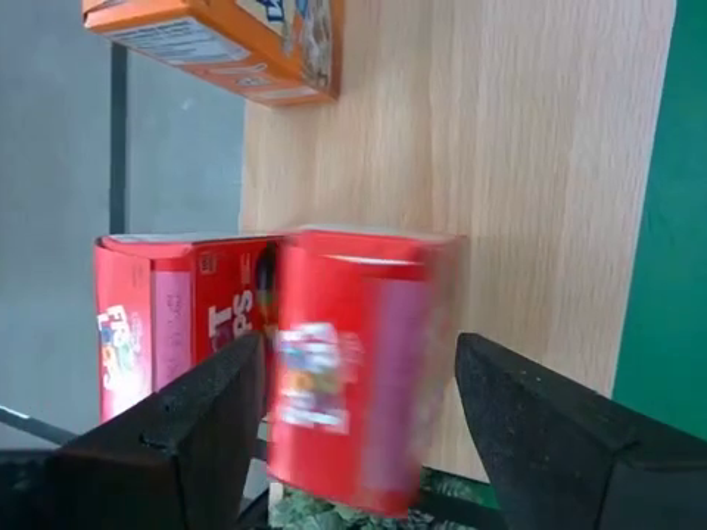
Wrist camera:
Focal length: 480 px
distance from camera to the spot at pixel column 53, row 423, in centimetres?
167.2
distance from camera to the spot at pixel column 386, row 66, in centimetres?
23.6
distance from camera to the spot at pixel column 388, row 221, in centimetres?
24.2
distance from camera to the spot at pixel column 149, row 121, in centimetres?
140.5
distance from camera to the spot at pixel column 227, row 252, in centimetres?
15.7
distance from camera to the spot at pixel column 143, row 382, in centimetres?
14.5
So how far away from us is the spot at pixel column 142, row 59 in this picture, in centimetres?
139.6
